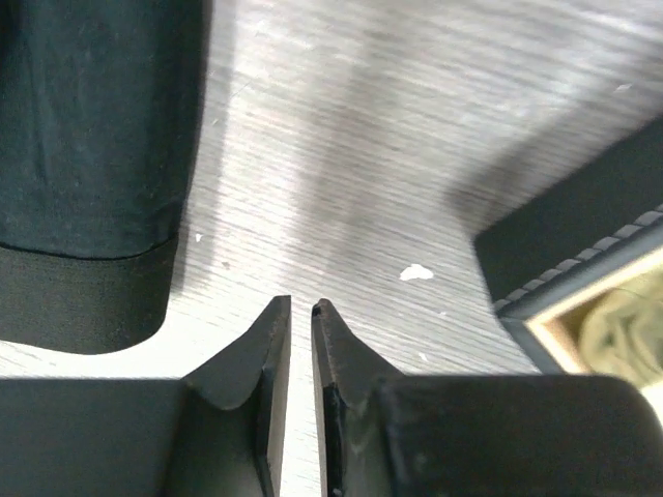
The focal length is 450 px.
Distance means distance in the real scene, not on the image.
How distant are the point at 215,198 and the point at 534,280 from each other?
108mm

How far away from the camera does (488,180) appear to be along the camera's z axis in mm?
146

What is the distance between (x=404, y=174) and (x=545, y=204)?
0.043m

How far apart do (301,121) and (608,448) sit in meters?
0.130

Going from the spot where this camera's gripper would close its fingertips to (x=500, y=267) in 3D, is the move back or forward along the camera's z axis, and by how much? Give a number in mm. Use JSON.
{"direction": "back", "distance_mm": 22}

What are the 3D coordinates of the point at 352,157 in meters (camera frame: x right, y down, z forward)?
(0.007, -0.030, 0.149)

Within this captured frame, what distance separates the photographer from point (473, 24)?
12.8 centimetres

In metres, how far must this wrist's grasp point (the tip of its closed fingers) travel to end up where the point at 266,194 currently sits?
0.042

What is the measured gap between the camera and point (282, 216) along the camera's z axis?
6.35 inches

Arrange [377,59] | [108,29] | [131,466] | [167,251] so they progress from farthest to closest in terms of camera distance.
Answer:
1. [167,251]
2. [377,59]
3. [108,29]
4. [131,466]

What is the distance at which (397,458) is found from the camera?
3.4 centimetres

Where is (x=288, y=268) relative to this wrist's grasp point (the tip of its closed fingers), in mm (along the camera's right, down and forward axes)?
(-5, -12, 22)

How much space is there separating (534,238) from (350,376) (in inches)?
2.89

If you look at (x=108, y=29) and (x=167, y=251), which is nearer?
(x=108, y=29)

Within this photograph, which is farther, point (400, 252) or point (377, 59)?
point (400, 252)

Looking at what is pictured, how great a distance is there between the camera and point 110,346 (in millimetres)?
154

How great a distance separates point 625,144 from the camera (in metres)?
0.134

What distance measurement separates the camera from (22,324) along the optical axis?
146 millimetres

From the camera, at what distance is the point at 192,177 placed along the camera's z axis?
16.0cm

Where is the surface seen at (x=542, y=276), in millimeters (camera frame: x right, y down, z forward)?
(50, 7, 110)

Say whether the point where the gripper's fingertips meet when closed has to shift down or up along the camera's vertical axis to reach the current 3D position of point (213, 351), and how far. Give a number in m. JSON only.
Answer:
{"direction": "down", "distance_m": 0.025}

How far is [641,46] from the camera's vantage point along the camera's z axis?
12.5 cm

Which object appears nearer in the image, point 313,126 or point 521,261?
point 521,261

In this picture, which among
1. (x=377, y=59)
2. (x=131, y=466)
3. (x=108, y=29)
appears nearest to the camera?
(x=131, y=466)

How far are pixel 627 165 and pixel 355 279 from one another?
0.294 ft

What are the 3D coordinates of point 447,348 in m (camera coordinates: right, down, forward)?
(0.044, 0.039, 0.175)

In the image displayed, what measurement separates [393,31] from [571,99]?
5.5cm
